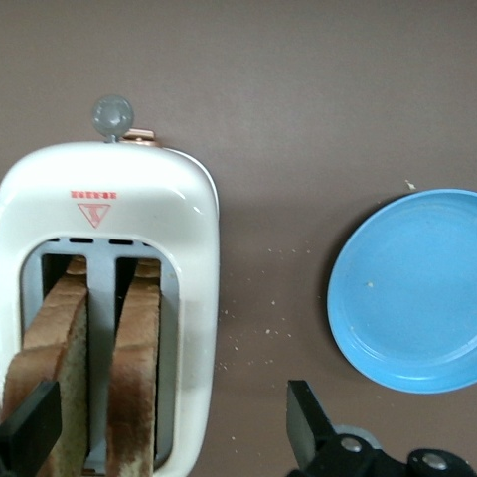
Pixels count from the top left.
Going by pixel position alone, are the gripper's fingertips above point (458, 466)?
Yes.
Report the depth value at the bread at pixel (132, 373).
About 15.9 centimeters.
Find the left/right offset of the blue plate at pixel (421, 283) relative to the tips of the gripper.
22.4 centimeters right.
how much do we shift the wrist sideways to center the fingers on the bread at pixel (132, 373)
1.7 centimeters left.
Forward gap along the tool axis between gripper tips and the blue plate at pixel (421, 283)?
About 20.5 centimeters.
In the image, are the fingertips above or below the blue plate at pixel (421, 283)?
Below.
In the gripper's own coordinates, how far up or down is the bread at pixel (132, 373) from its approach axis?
0.9 centimeters up.
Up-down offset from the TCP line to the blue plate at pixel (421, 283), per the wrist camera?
0.5 centimeters up.
